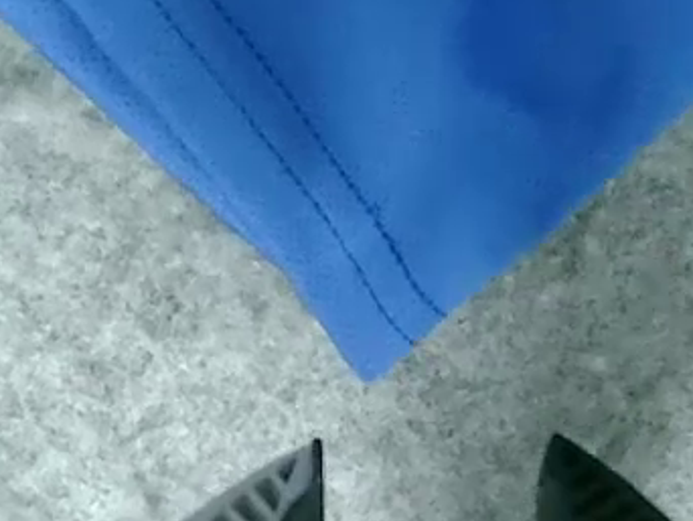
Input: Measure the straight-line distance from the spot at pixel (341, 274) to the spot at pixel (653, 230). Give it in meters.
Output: 0.056 m.
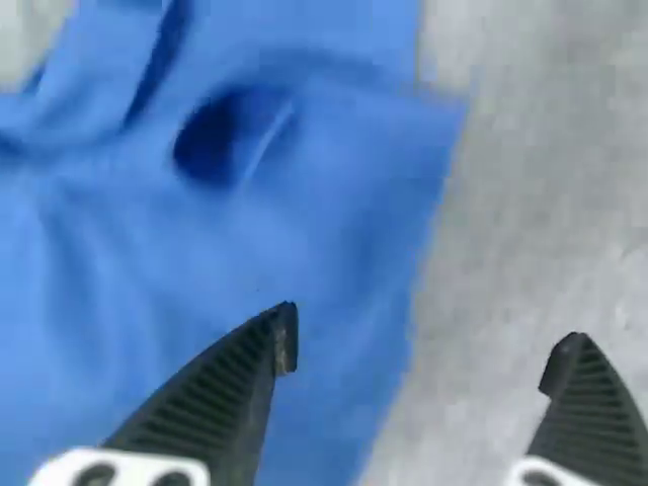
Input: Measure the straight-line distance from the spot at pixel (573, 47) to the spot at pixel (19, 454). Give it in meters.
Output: 0.261 m.
